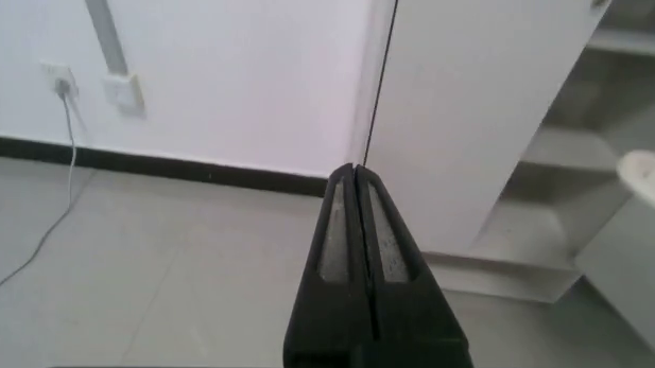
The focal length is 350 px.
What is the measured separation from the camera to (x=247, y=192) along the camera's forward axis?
2.926 feet

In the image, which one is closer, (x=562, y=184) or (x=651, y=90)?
(x=651, y=90)

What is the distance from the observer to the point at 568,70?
0.426 metres

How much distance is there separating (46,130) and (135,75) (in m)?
0.325

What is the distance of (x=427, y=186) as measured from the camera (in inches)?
21.73

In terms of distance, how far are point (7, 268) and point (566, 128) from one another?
3.725ft

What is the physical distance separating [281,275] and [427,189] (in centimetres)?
36.5

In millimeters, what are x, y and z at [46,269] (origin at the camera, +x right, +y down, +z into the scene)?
(-581, 178, 697)

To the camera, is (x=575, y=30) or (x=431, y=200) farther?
(x=431, y=200)

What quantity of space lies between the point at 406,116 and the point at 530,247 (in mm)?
417

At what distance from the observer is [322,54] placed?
68.5cm

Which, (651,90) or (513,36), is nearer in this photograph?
(513,36)

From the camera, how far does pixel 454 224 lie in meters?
0.605

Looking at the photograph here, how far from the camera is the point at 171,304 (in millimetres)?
665

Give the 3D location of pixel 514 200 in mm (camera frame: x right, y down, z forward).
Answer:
(409, 38, 756)

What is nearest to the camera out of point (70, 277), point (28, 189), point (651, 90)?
point (651, 90)

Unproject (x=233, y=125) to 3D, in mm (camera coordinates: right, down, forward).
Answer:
(-219, -134, 801)

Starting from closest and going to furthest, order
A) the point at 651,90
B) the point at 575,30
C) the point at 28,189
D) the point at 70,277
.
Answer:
the point at 575,30, the point at 651,90, the point at 70,277, the point at 28,189

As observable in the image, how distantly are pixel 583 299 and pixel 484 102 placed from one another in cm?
59.9

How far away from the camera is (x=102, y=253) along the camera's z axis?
734 mm

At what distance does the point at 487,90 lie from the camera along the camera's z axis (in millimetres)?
447

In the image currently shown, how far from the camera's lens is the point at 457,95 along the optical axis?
0.452 meters

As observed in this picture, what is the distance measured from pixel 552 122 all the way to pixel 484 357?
0.465m
